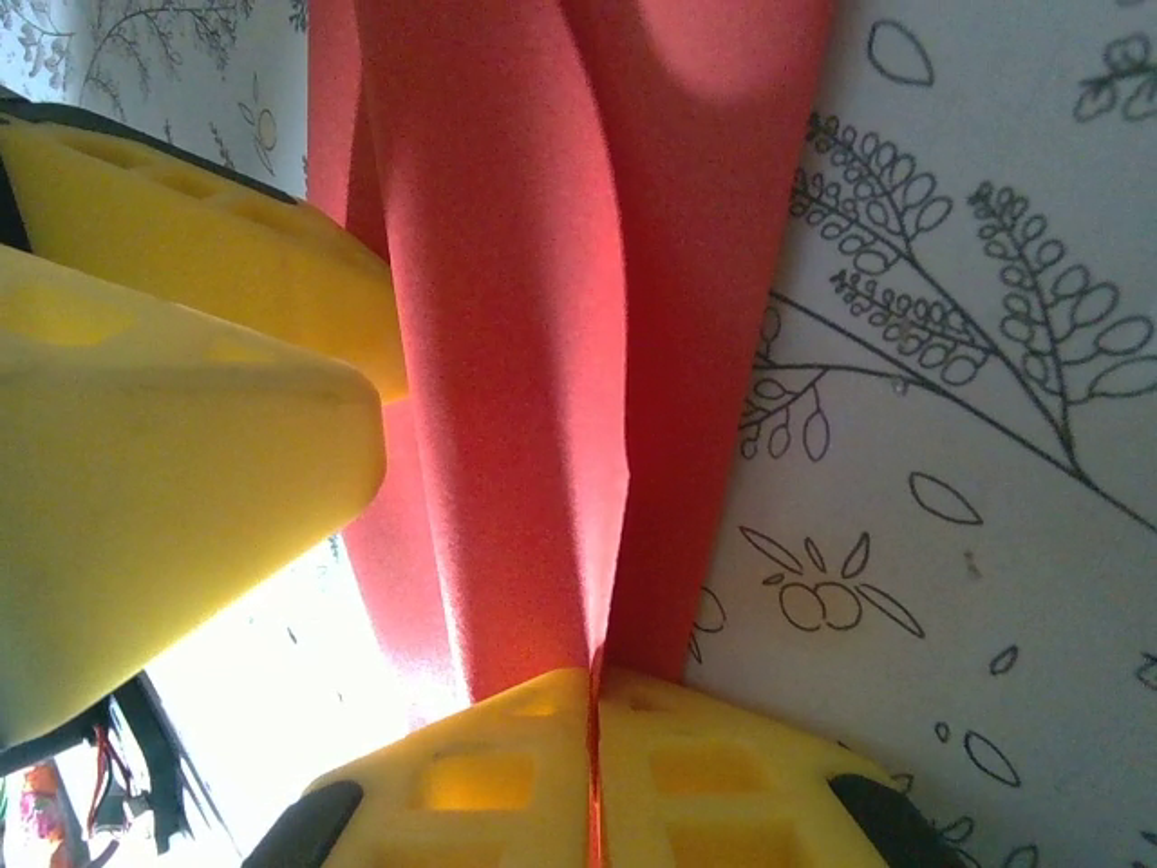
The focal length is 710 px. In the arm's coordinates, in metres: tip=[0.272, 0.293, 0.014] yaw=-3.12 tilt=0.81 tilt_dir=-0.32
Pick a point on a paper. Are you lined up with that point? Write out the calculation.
Paper: at (525, 362)
Spot straight below the gripper: (609, 692)
Offset right in the picture ≈ -0.007 m
Offset up in the picture ≈ 0.045 m
Picture right, in the arm's axes = (cos(yaw), sin(yaw)) = (cos(-3.12), sin(-3.12)) = (-1.000, -0.022)
Picture up, in the arm's axes = (-sin(yaw), cos(yaw)) = (0.022, -1.000)
Move = offset right · picture right + offset up · picture up = -0.007 · (-1.000, -0.022) + 0.045 · (0.022, -1.000) = (0.008, -0.045) m
New position = tip + move = (0.272, 0.293) + (0.008, -0.045) = (0.280, 0.248) m
Length of the move = √(0.008² + (-0.045)²) = 0.046 m
Lined up (within 0.02 m)? 0.046 ≥ 0.02, so no
